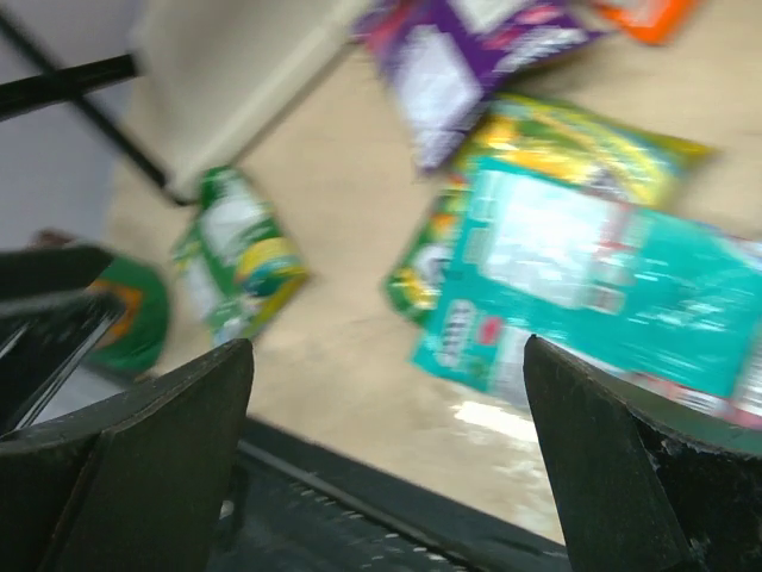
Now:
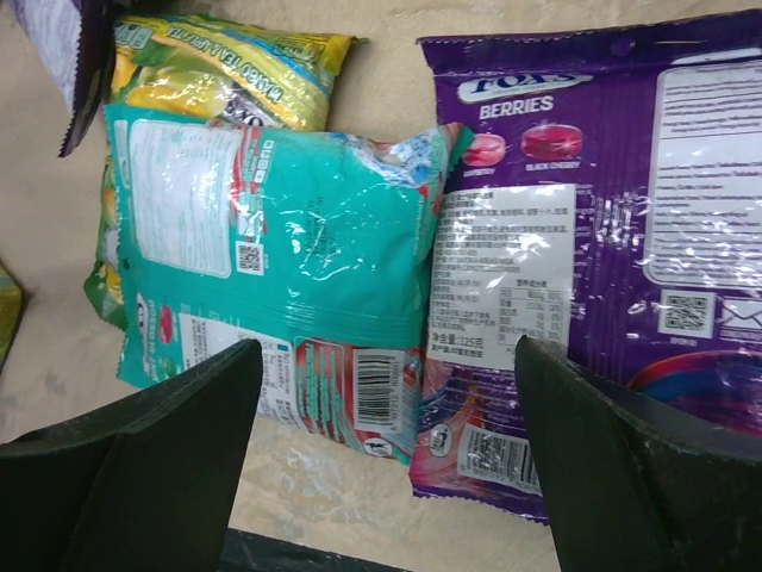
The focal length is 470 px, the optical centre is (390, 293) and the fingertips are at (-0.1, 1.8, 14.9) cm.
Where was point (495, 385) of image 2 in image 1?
out of view
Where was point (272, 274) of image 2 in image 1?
[623, 316]
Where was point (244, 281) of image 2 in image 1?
[592, 316]
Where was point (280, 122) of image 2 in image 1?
[641, 200]
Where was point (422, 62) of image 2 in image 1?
out of view
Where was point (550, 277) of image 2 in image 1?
out of view
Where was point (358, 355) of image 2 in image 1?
[679, 393]
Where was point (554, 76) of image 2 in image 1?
out of view
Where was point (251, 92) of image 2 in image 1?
[619, 173]
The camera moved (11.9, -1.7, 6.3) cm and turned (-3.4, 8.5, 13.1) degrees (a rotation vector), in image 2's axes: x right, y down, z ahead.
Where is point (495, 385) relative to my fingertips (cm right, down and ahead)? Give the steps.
Match in image 1: out of view, so can't triangulate
Estimated depth: about 15.5 cm
Right of the camera = (x - centre x) * depth / focal length = (495 - 390) * 15.5 / 470 = 3.5 cm
Down from the camera = (y - centre y) * depth / focal length = (385 - 293) * 15.5 / 470 = 3.0 cm
Offset = (right, down, depth) - fingertips = (3.5, 3.0, 15.5) - (-0.1, 1.8, 14.9) = (3.6, 1.2, 0.6) cm
If I closed now, would that point be between the fingertips? maybe
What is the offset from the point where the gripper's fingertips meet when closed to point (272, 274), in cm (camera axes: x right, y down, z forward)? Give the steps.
Match in image 1: (623, 316)
Lens distortion: small
Corrected for the turn = (623, 316) rotated by (3.4, -8.5, -13.1) degrees = (539, 245)
Shift in x = 539 - 272 = 267 px
Pixels from centre = 539 - 390 = 149 px
Depth = (focal length * move right - pixels from centre * move ahead) / shift = (470 * 11.9 - 149 * 6.3) / 267 = (5593 - 938.7) / 267 = 4654.3 / 267 = 17.4 cm
Right of the camera = (x - centre x) * depth / focal length = (272 - 390) * 17.4 / 470 = -4.4 cm
Down from the camera = (y - centre y) * depth / focal length = (274 - 293) * 17.4 / 470 = -0.7 cm
Offset = (right, down, depth) - fingertips = (-4.4, -0.7, 17.4) - (-0.1, 1.8, 14.9) = (-4.3, -2.5, 2.5) cm
If I closed now, would that point be between the fingertips? no
